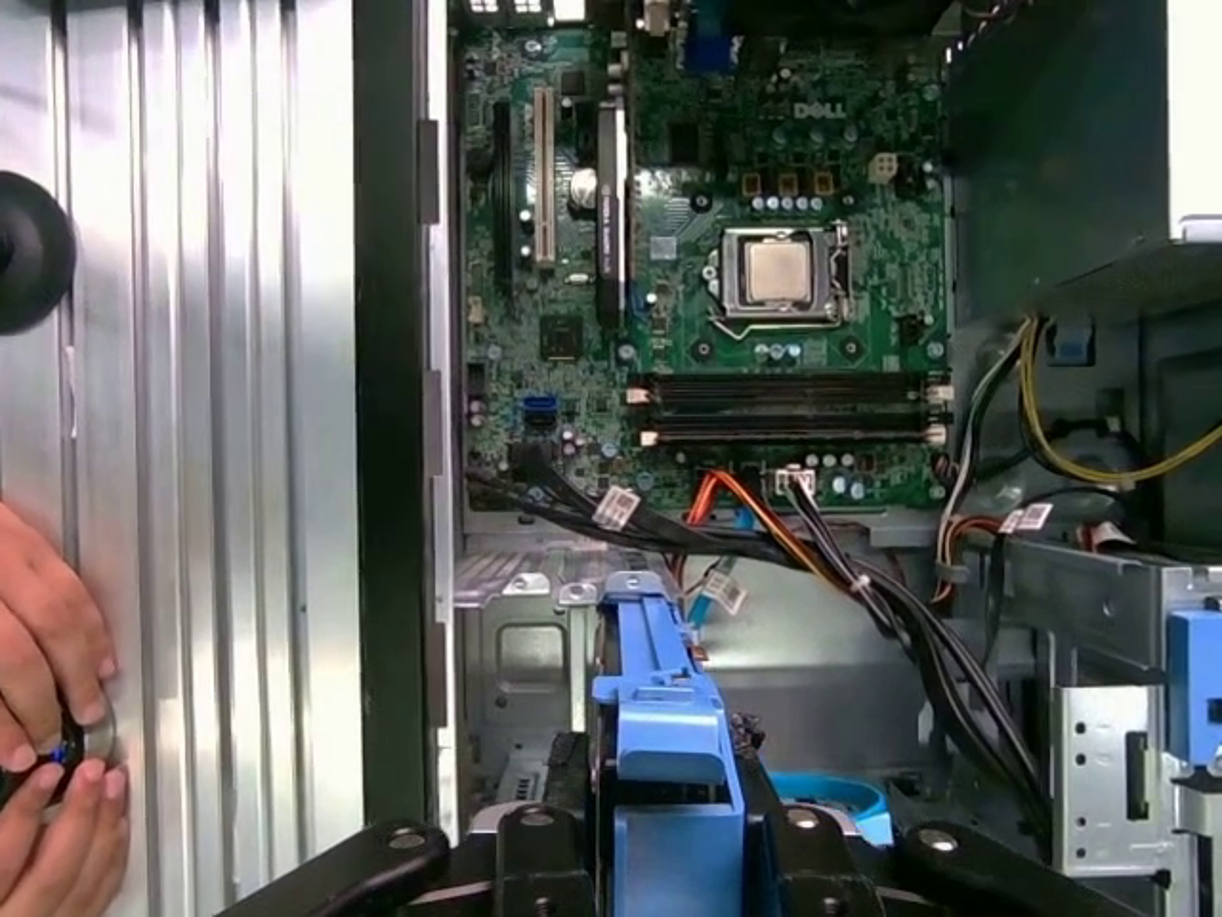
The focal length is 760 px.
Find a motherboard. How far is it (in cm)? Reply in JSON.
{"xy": [707, 228], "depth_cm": 38.1}
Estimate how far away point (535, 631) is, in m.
0.394
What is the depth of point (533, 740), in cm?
39.3
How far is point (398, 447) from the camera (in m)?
0.222
